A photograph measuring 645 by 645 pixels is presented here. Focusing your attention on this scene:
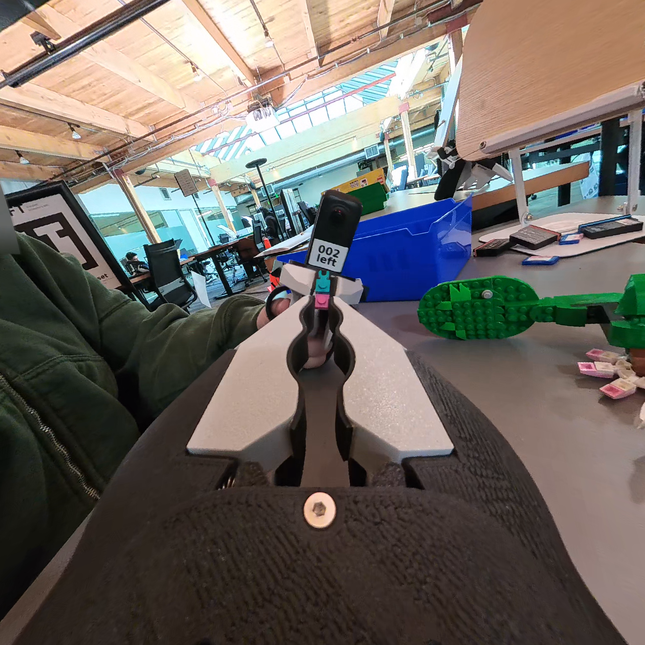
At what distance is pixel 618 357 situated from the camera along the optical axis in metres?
0.180

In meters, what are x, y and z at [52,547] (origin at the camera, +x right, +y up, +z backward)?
(-0.193, -0.161, -0.194)

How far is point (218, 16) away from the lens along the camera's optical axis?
11.222ft

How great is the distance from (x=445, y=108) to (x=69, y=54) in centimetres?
406.2

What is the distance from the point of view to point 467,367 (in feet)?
0.756

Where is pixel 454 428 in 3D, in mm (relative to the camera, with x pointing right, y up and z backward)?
(33, -27, -69)

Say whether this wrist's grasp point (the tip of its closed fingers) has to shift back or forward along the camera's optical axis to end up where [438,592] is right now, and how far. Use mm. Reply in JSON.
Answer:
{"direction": "back", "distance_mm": 112}

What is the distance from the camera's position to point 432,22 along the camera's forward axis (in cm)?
420.7

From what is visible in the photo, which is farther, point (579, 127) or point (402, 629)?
point (579, 127)

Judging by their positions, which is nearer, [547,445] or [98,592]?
[98,592]

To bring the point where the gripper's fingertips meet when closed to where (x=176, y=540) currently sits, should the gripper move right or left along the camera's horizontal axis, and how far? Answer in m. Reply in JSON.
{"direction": "left", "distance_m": 0.025}

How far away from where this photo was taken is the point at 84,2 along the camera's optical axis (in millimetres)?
2689

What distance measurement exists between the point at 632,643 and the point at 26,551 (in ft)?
1.045

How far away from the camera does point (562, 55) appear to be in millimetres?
363

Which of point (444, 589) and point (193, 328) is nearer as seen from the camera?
point (444, 589)

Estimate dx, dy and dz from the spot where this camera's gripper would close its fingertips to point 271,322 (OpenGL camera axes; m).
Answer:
(-0.020, -0.014, 0.043)

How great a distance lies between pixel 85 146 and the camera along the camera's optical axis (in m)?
4.962

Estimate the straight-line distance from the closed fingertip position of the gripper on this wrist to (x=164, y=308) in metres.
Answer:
0.313

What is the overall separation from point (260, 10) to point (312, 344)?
5187 mm

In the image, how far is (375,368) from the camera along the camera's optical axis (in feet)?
0.289

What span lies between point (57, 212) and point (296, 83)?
5.864 m

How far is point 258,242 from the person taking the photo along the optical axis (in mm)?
4737

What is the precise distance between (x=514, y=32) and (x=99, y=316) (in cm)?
72.0

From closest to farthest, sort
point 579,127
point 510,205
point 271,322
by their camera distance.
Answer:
point 271,322 → point 579,127 → point 510,205

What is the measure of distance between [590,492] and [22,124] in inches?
257.75

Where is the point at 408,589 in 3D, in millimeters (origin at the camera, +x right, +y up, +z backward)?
(13, -41, -41)

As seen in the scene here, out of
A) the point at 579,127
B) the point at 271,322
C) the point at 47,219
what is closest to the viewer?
the point at 271,322
